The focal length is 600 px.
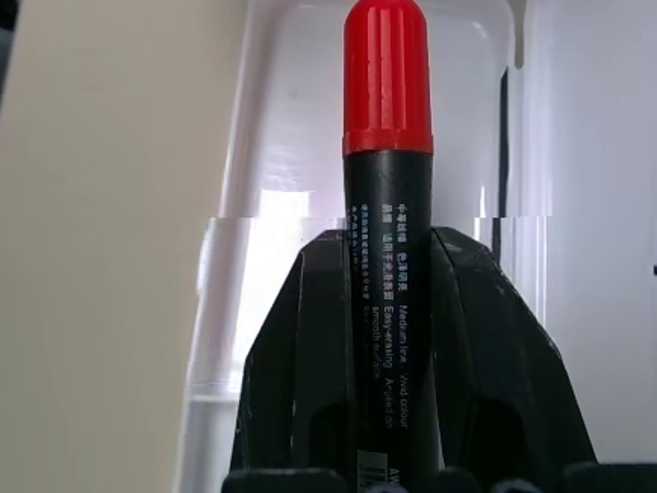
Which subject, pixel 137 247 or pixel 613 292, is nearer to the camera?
pixel 613 292

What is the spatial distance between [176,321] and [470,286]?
11.2cm

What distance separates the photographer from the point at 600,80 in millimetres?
160

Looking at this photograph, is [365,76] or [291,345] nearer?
[291,345]

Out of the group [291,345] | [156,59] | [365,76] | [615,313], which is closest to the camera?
[291,345]

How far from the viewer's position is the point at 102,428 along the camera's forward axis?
0.578 feet

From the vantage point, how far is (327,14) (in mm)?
200

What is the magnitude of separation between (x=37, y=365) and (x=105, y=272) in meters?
0.033

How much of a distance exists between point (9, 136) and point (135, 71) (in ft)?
0.150

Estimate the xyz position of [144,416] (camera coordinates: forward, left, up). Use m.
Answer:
(0.177, 0.053, -0.049)

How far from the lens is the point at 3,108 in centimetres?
19.6

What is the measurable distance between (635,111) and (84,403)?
0.172 meters

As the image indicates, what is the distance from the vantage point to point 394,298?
0.109m

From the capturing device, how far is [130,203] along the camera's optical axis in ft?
0.620

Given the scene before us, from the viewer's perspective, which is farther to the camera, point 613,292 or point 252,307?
point 252,307

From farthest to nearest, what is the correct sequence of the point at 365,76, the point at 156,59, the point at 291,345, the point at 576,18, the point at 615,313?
1. the point at 156,59
2. the point at 576,18
3. the point at 615,313
4. the point at 365,76
5. the point at 291,345

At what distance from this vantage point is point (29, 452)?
175 millimetres

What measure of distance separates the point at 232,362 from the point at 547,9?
5.74 inches

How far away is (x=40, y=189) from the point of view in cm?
19.1

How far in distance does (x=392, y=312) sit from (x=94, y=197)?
0.121 metres

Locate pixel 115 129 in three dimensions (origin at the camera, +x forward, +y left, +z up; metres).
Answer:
(0.194, 0.069, 0.038)

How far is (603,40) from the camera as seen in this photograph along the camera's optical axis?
161 mm

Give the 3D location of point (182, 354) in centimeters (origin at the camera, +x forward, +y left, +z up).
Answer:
(18.0, 4.3, -3.2)
